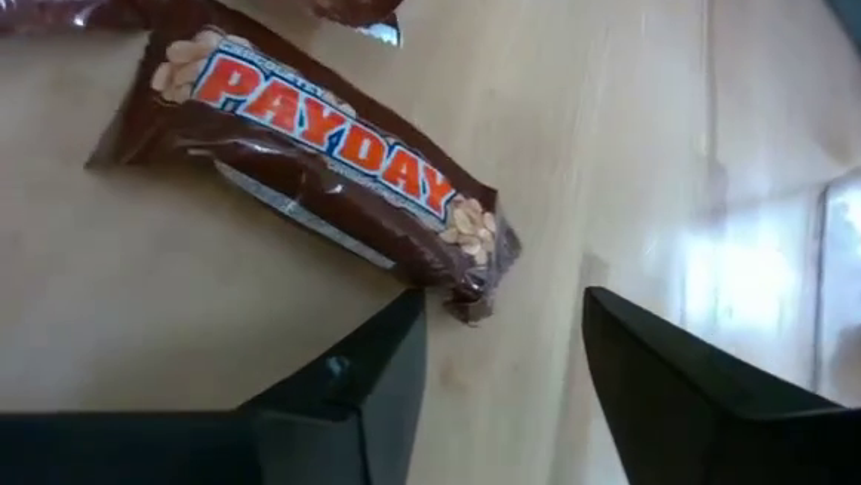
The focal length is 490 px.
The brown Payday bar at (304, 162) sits 56 millimeters from the gripper's fingertips.
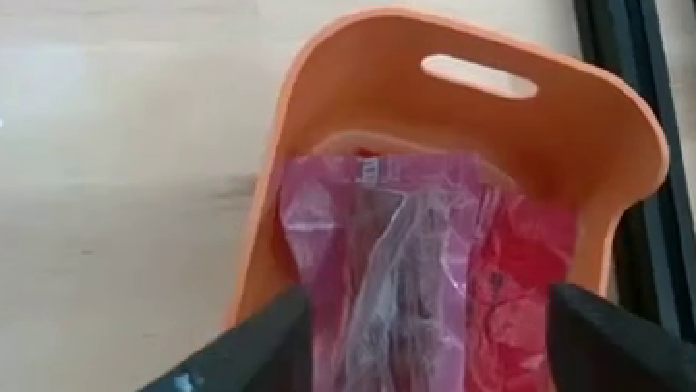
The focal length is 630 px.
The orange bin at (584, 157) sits 97 millimeters from the gripper's fingertips.
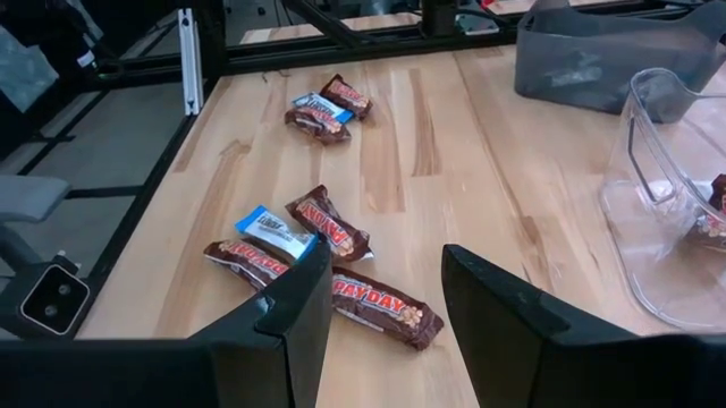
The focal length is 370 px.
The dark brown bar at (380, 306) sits 163 millimeters from the gripper's fingertips.
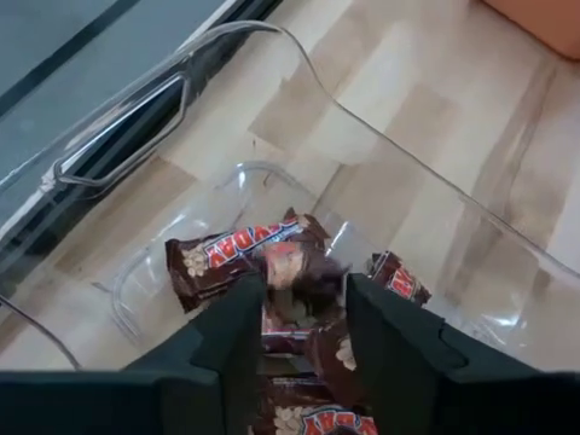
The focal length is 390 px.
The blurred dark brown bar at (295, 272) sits 96 millimeters from the gripper's fingertips.
